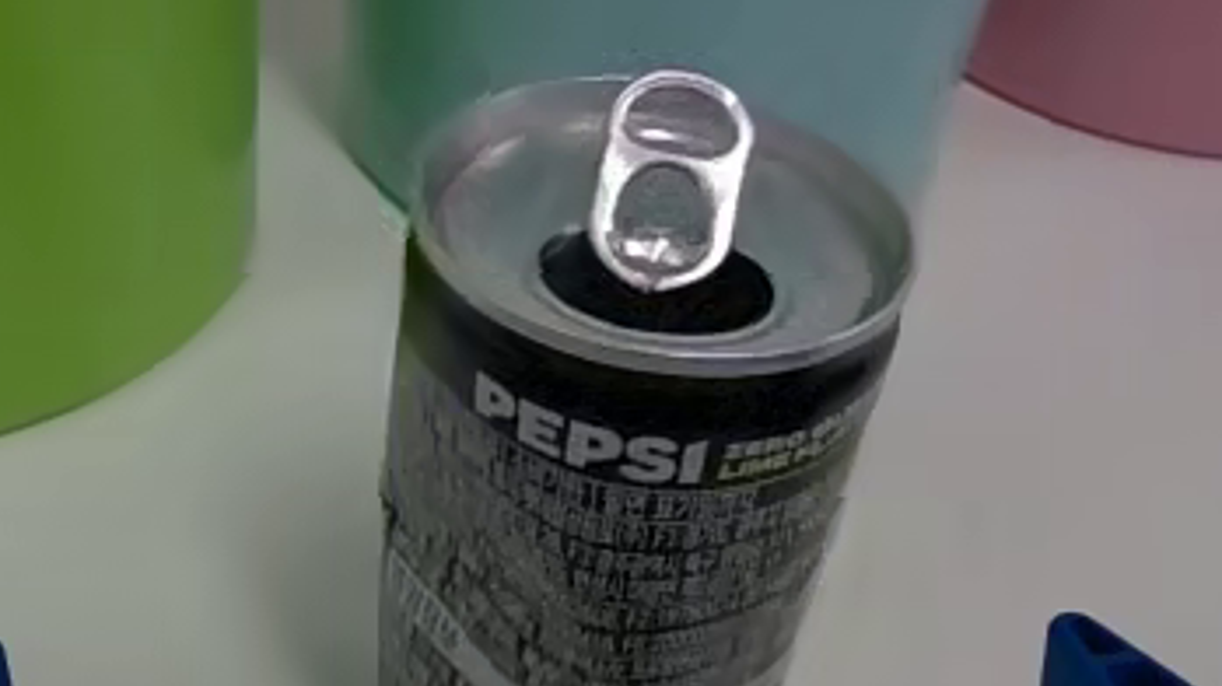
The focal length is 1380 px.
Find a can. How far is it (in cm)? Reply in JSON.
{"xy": [639, 502], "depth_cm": 13.0}
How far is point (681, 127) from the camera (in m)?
0.149
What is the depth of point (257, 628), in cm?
22.3
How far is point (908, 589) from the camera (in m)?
0.243
